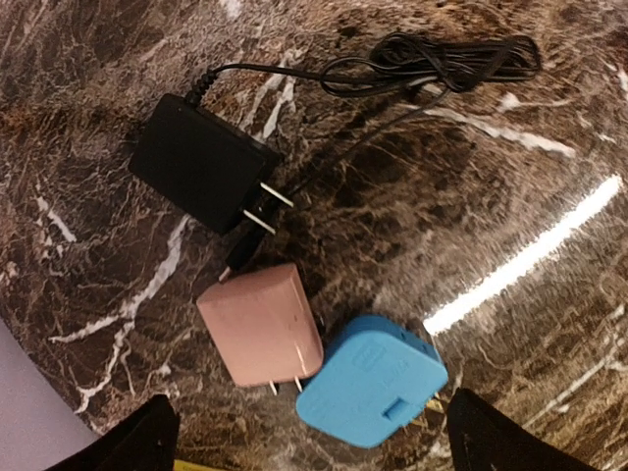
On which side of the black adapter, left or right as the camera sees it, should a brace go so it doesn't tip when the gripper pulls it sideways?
Right.
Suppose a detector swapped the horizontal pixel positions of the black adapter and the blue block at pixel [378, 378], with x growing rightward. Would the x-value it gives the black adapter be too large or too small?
Too large.
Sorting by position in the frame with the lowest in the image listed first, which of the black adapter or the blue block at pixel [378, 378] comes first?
The blue block.
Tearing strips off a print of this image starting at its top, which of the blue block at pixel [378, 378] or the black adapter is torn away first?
The black adapter.
